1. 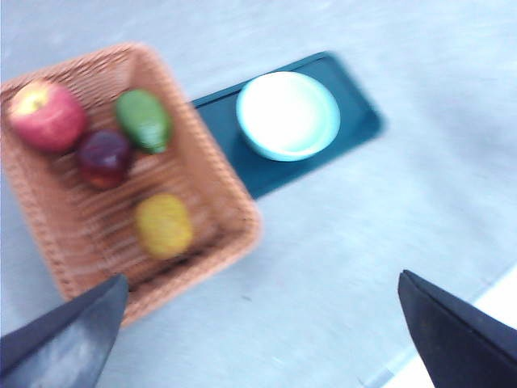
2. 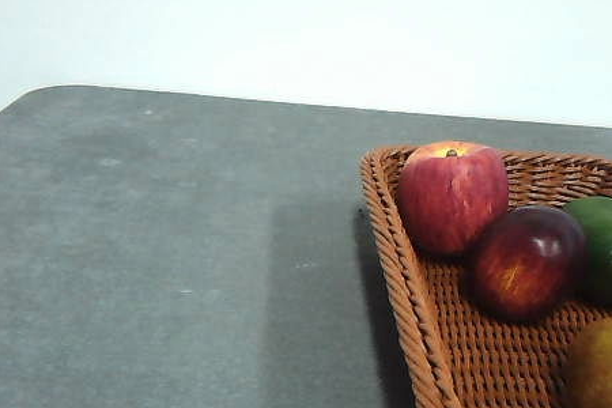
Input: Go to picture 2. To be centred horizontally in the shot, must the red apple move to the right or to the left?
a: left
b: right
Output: a
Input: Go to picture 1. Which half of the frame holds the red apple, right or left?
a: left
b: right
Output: a
